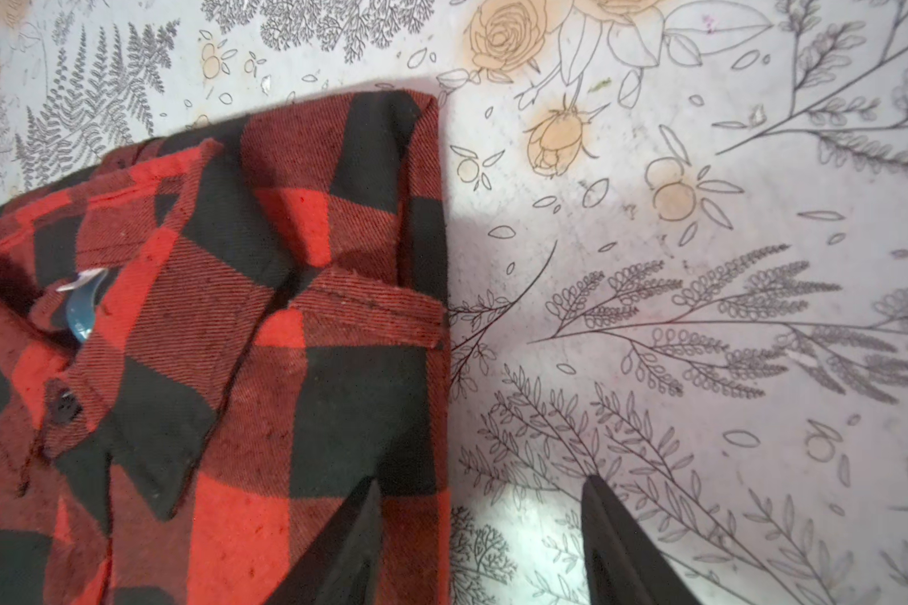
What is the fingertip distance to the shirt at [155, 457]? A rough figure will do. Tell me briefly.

Close to 0.10 meters.

